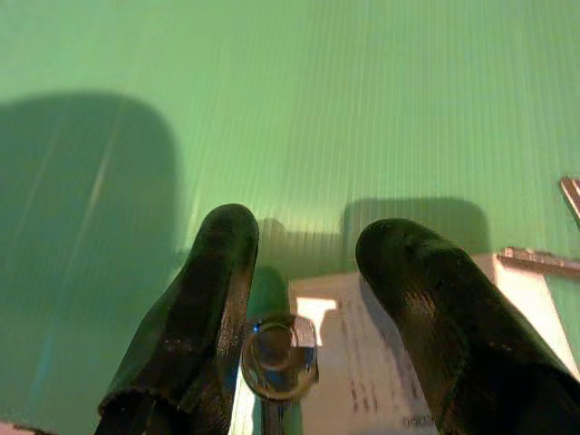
white card in view ... yep
